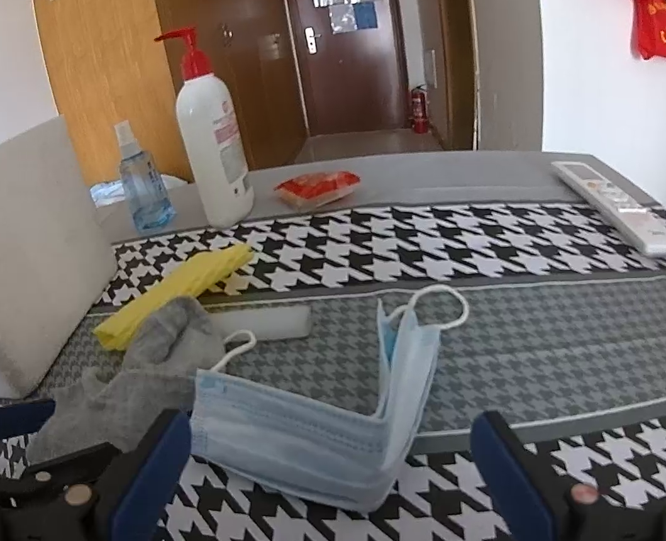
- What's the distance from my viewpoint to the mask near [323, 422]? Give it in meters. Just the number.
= 0.122
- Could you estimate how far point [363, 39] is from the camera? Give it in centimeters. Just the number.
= 311.9
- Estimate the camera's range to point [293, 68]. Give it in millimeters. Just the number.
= 3239
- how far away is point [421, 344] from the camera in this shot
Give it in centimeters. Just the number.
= 15.9
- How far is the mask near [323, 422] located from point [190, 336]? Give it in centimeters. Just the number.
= 11.0
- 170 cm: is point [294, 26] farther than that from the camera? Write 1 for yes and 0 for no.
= 1
